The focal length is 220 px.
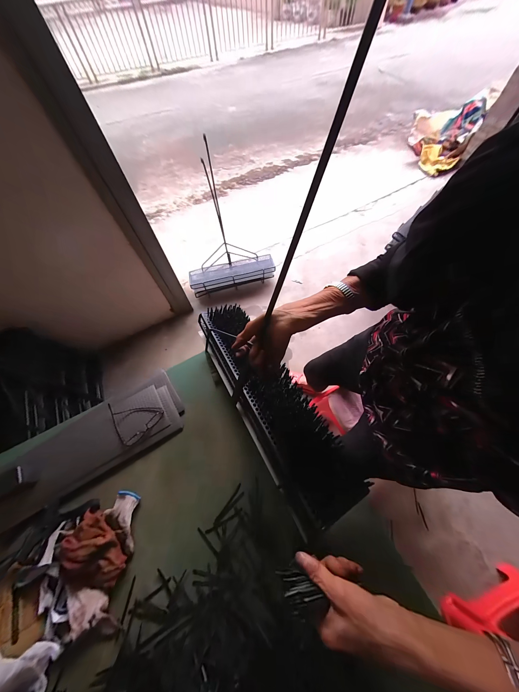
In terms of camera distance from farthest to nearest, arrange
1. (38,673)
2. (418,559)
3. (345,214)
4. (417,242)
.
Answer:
(345,214) → (418,559) → (38,673) → (417,242)

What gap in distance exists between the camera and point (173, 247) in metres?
2.13

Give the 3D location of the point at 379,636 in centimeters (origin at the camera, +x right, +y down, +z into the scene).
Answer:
(12.4, 29.9, 22.5)

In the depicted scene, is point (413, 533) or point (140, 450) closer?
point (140, 450)

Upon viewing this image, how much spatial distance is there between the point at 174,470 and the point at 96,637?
33.5cm

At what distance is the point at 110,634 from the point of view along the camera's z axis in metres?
0.48

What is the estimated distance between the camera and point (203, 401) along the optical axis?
28.40 inches

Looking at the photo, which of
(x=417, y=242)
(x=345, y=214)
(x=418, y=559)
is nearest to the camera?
(x=417, y=242)

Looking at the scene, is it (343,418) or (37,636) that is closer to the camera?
(37,636)

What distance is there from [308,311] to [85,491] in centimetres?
76.2

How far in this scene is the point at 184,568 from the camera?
1.732 ft

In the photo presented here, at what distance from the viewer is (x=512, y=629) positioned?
733mm

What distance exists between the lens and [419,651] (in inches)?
8.48

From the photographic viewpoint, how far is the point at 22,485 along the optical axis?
58.4cm

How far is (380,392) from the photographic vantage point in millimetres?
430

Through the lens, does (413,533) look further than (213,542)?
Yes

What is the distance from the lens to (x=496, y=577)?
2.927ft

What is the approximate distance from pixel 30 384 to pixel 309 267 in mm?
1796

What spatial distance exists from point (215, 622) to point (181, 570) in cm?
12.2

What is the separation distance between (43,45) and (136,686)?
4.949ft

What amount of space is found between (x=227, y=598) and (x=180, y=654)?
0.397 feet

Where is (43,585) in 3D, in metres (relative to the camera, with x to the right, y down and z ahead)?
(-0.483, 0.535, 0.489)

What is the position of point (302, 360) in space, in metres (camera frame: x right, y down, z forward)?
(0.246, 0.086, 1.261)
